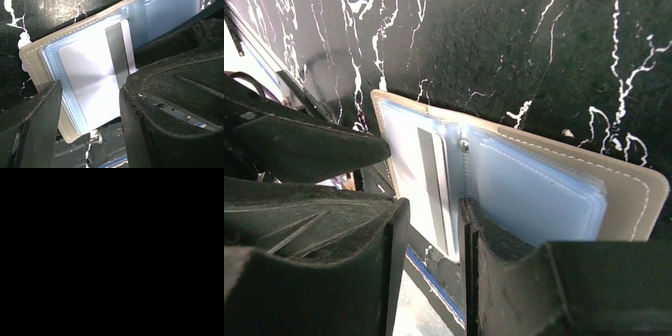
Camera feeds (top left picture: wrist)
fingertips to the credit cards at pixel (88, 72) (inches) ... 0.4
